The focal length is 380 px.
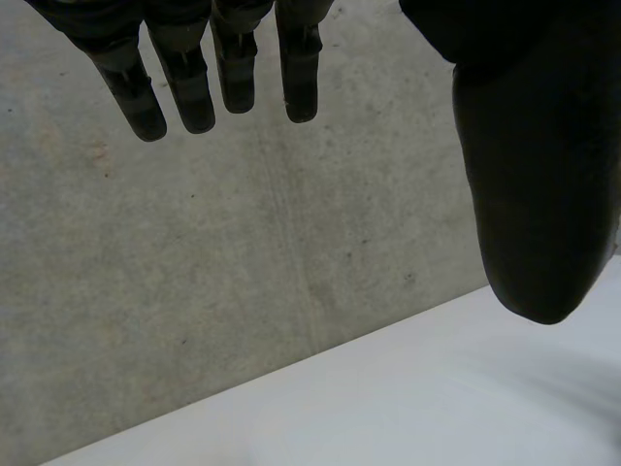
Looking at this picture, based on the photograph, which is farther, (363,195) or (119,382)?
(363,195)

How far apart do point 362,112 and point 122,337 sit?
54.2 centimetres

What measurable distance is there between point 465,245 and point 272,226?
0.41 metres

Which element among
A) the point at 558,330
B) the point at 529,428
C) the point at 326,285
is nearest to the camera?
the point at 529,428

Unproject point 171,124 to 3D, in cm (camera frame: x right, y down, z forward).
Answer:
(-21.2, -16.9, 57.5)

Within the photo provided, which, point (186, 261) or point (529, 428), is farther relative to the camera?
point (186, 261)

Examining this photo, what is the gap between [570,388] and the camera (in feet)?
1.41

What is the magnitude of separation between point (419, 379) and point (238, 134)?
456 mm

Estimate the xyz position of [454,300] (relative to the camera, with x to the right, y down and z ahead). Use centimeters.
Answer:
(28.7, 12.9, 76.3)

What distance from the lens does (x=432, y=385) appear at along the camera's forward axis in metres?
0.50

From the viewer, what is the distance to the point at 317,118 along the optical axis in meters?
0.66

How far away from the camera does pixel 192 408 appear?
1.936 feet

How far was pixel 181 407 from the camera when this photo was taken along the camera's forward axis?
0.60 meters

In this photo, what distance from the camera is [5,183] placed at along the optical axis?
50.9cm

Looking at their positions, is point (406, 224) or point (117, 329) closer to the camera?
point (117, 329)

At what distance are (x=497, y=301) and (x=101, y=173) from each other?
703mm

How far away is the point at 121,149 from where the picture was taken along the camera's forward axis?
554 millimetres

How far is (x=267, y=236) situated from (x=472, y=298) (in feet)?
1.40

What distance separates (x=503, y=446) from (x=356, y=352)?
29.1 cm

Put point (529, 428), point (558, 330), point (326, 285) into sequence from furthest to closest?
point (326, 285), point (558, 330), point (529, 428)

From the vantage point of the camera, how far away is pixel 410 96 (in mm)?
715

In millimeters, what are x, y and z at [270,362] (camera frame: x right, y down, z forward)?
(-70, 215, 647)

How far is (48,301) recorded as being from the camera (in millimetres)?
532
